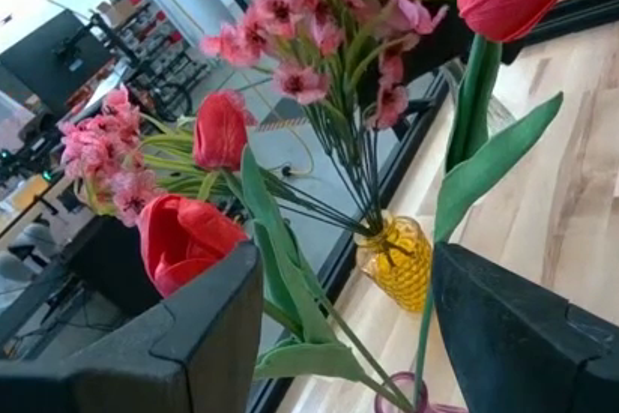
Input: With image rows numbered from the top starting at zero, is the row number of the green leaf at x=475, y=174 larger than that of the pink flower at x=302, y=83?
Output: Yes.
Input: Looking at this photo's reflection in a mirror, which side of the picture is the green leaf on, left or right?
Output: Left.
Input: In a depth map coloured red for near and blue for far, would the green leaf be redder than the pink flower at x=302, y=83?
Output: Yes.
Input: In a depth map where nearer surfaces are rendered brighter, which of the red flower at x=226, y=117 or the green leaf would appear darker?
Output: The red flower.
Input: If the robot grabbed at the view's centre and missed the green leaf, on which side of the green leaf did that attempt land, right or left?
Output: Left.
